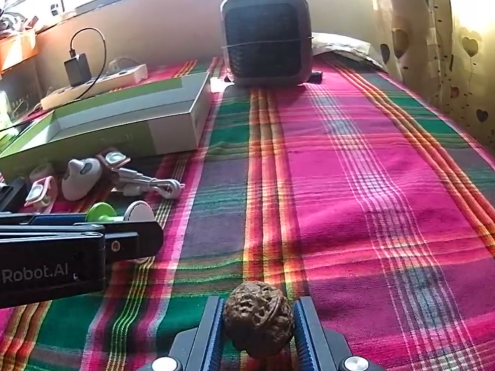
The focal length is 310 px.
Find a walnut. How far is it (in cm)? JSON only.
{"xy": [257, 320], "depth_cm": 10.3}
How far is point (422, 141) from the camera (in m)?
0.24
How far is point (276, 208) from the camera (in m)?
0.19
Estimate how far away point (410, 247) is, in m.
0.15
